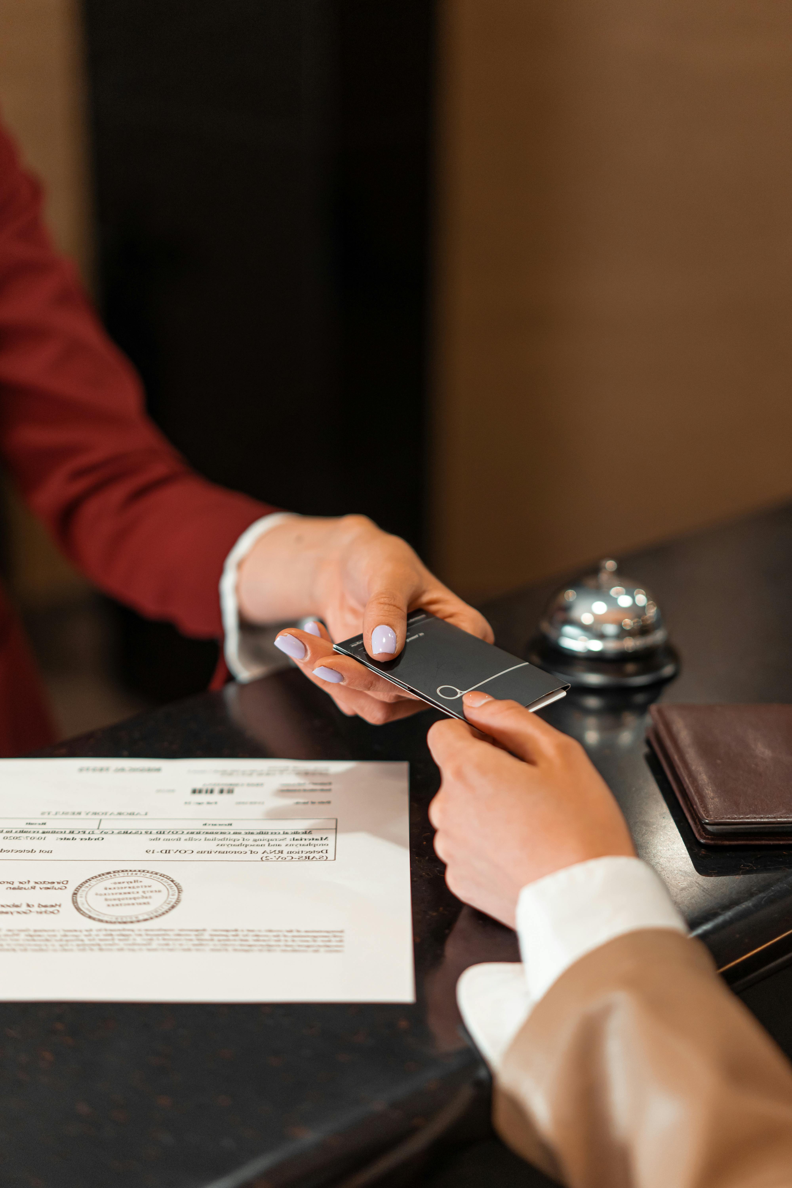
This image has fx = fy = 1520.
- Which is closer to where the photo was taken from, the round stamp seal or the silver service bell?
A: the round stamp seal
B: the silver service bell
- A
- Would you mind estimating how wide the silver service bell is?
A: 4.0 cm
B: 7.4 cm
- B
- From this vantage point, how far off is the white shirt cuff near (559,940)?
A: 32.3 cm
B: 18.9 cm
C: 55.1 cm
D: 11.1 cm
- C
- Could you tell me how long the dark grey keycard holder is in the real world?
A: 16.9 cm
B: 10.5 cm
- B
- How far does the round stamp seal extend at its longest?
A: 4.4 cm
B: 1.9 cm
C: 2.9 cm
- A
